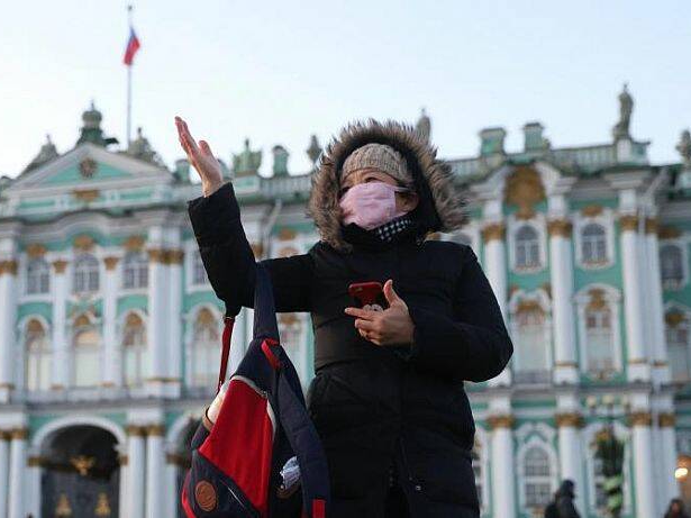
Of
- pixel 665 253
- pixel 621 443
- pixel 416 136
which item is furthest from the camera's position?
pixel 665 253

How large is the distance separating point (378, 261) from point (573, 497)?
12.5 meters

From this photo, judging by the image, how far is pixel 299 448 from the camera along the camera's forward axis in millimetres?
3239

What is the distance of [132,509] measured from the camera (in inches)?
1363

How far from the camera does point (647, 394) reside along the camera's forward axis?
3241 cm

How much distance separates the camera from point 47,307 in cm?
3751

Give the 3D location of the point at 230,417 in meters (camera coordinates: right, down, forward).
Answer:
(-0.31, 0.44, 3.32)

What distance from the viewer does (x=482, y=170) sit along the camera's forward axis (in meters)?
34.9

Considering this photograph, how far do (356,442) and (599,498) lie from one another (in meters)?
30.2

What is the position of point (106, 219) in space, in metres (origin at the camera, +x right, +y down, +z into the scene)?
(-7.33, -1.20, 36.95)

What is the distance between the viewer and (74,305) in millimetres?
37279

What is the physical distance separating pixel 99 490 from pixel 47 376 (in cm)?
410

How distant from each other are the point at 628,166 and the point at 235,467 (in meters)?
31.3

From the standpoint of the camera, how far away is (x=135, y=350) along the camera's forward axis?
36.6 metres

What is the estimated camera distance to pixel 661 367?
1307 inches

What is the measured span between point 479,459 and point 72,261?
45.8 feet

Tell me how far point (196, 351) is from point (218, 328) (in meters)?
0.95

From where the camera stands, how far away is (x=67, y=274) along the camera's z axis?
1482 inches

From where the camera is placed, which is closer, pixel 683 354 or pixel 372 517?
pixel 372 517

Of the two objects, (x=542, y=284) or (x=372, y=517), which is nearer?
(x=372, y=517)

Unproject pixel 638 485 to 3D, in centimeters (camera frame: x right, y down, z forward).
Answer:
(768, 595, 3184)

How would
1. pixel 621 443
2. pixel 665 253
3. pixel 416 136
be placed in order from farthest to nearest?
pixel 665 253
pixel 621 443
pixel 416 136

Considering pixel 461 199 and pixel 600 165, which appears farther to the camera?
pixel 600 165
